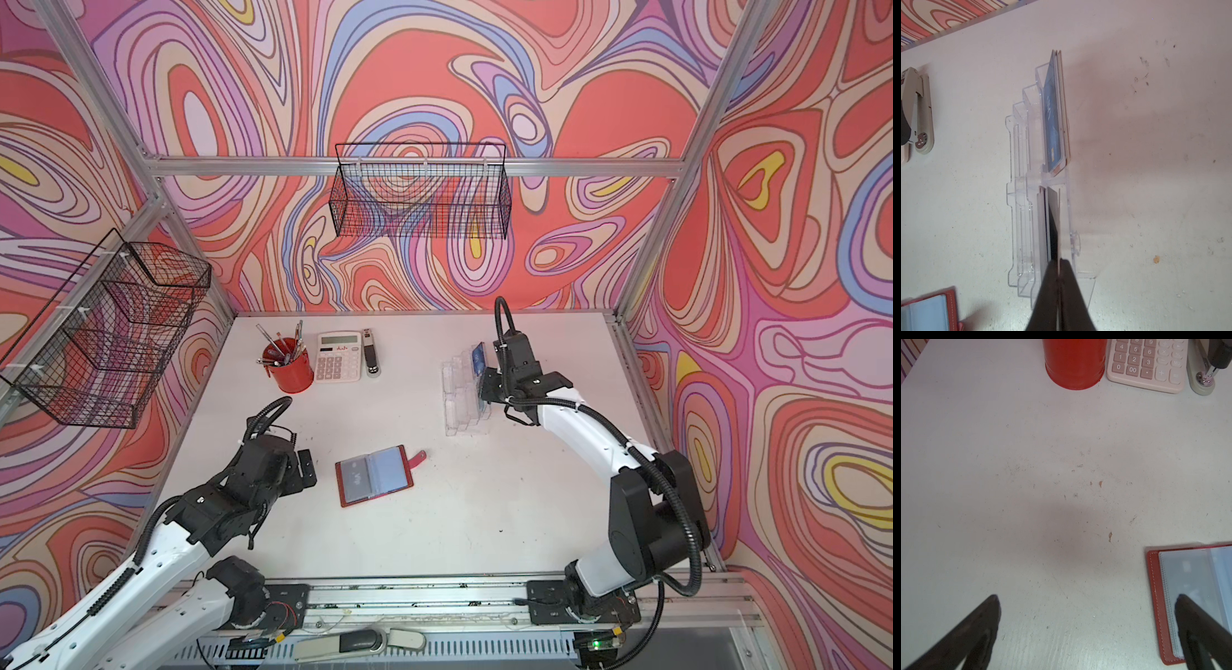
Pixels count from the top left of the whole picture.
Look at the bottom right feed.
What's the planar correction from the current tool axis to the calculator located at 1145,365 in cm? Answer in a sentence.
To point right at the calculator located at 1145,365, I need to shift 8.6 cm to the right and 13.3 cm up.

